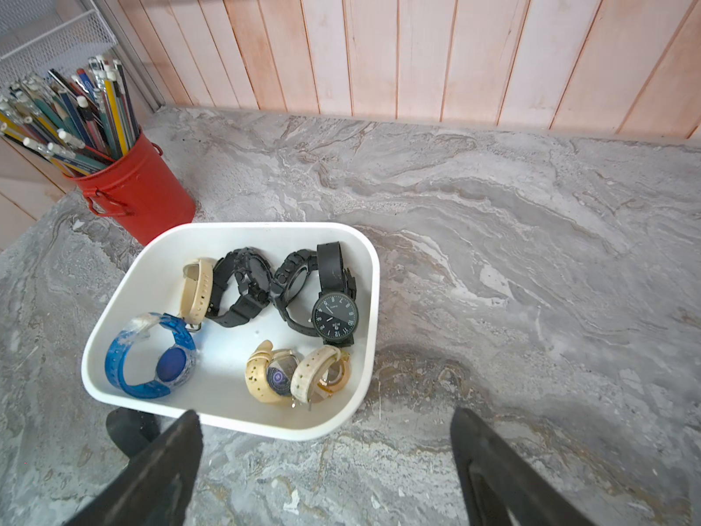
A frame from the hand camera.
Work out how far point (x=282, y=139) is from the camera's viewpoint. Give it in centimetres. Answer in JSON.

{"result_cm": 48.3}

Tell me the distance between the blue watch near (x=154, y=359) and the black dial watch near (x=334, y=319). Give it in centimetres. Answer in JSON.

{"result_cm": 18.2}

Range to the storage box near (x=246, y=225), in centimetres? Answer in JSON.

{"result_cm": 30.1}

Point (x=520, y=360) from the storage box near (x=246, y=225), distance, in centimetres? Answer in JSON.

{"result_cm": 27.7}

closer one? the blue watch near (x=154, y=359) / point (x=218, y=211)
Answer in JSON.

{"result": "blue watch near (x=154, y=359)"}

